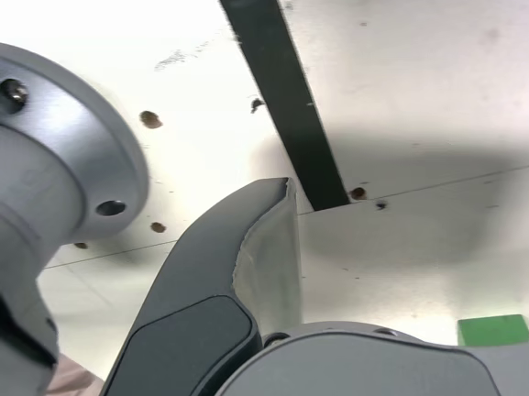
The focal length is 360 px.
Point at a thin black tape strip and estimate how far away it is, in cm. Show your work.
Position in the image: (285, 94)
Endpoints: (266, 106), (309, 87)
Span in the image = √((309 - 266)² + (106 - 87)²) = 47 px
Actual span ≈ 2.0 cm
Distance from the camera = focal length · actual span / span in the image = 360 · 2.0 / 47 = 15.3 cm
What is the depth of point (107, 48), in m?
0.140
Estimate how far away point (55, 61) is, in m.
0.145
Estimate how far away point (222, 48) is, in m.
0.136
